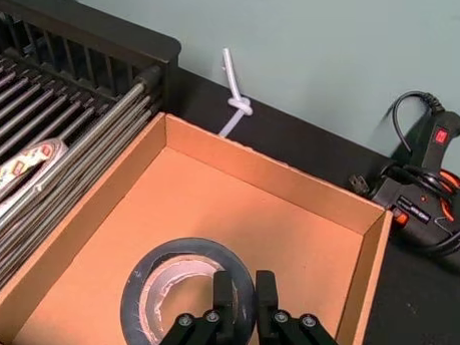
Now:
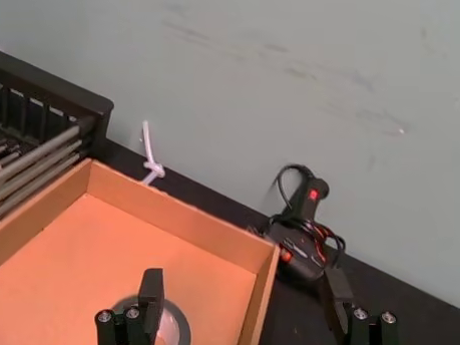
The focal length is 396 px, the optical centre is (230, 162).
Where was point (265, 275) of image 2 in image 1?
[374, 243]
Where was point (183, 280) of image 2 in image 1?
[277, 248]
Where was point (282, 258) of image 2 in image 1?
[395, 220]
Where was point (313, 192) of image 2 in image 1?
[440, 132]
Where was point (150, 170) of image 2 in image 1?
[236, 109]
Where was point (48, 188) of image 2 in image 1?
[121, 158]
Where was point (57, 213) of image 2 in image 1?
[137, 177]
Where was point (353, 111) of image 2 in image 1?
out of view
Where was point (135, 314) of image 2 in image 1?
on the gripper
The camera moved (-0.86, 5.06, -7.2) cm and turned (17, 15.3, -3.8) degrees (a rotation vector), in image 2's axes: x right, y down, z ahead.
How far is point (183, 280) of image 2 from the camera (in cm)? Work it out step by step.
Same point in image 1: (277, 248)
Lens distortion: small
Corrected for the turn = (277, 248) rotated by (-17, -15.3, 3.8) degrees = (158, 385)
Parallax in y = 385 - 280 = 105 px
Pixels from centre = 385 - 162 = 223 px
Depth = (focal length * move down - pixels from centre * move ahead) / parallax = (396 * 5.06 - 223 * (-7.2)) / 105 = (2003.76 - (-1605.6)) / 105 = 3609.36 / 105 = 34.4 cm
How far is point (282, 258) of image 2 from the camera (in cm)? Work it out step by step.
Same point in image 1: (395, 220)
Lens distortion: small
Corrected for the turn = (395, 220) rotated by (-17, -15.3, 3.8) degrees = (282, 349)
Parallax in y = 349 - 258 = 91 px
Pixels from centre = 349 - 162 = 187 px
Depth = (focal length * move down - pixels from centre * move ahead) / parallax = (396 * 5.06 - 187 * (-7.2)) / 91 = (2003.76 - (-1346.4)) / 91 = 3350.16 / 91 = 36.8 cm
